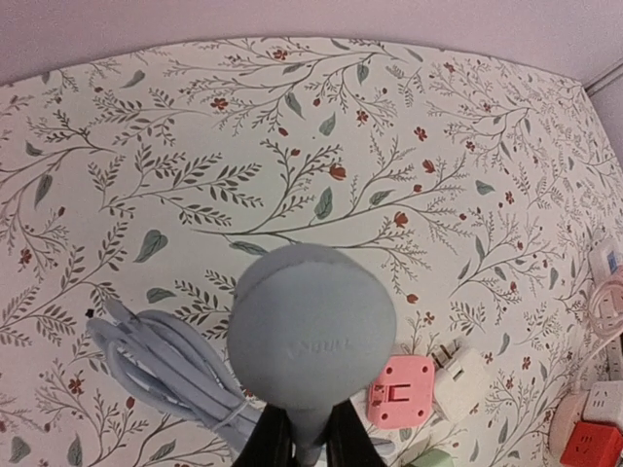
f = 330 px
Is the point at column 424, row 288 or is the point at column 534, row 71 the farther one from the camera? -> The point at column 534, row 71.
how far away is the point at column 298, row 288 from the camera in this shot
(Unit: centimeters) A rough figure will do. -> ~7 cm.
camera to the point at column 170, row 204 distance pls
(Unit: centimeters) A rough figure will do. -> ~25 cm.
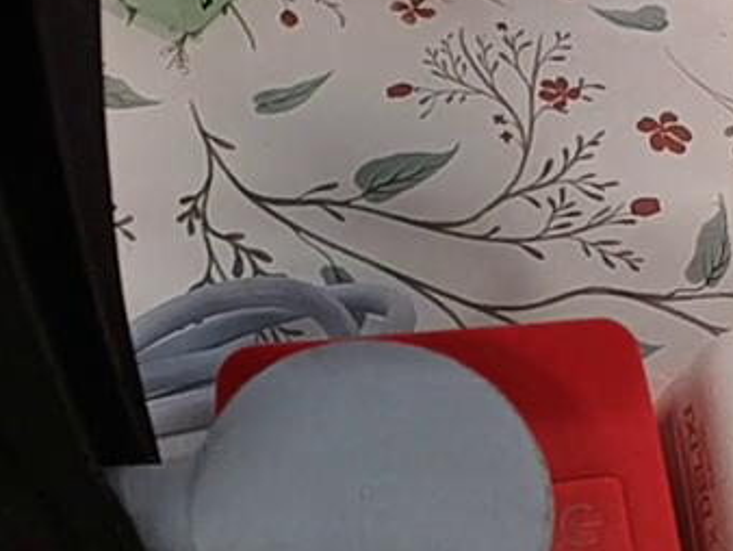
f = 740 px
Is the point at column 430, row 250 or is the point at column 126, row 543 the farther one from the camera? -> The point at column 430, row 250.
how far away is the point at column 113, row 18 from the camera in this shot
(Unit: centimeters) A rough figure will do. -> ~25 cm.
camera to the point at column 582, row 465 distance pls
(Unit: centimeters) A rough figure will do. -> ~9 cm.
